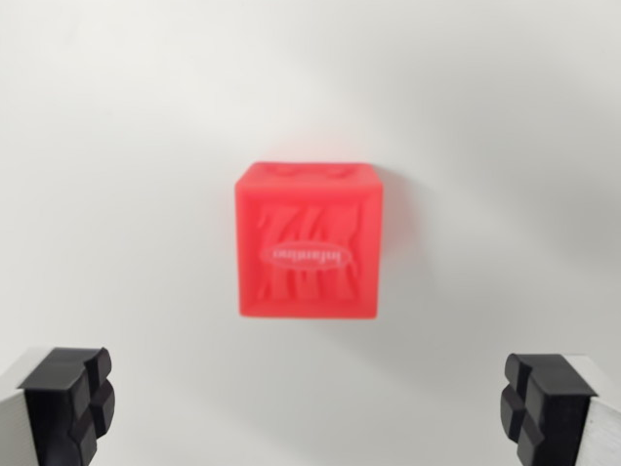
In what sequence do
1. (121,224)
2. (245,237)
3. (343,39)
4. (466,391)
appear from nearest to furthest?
(245,237) < (343,39) < (121,224) < (466,391)

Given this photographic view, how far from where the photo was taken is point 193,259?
242 millimetres

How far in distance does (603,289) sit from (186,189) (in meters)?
0.207

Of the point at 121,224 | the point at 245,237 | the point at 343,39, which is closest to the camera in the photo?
the point at 245,237

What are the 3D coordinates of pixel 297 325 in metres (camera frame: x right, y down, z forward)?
(-0.007, 0.047, 0.251)

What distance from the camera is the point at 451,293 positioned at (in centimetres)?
24.4

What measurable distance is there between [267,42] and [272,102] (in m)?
0.025

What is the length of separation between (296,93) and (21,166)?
131mm

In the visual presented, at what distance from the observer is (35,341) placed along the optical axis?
0.842 ft

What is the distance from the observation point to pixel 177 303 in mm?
249

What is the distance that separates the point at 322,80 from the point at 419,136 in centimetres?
5.0

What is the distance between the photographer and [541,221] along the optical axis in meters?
0.233

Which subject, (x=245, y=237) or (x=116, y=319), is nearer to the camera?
(x=245, y=237)

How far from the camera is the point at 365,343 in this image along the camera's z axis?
25.3cm

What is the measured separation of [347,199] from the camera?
0.180 metres

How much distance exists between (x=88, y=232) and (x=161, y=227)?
0.115 ft

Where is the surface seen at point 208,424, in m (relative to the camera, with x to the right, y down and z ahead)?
(-0.055, 0.103, 0.268)

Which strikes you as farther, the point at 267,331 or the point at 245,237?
the point at 267,331

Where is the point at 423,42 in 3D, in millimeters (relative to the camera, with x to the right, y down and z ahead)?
(48, -81, 212)

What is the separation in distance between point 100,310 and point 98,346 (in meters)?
0.022

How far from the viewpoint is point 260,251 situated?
0.603 feet

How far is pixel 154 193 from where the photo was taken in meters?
0.234
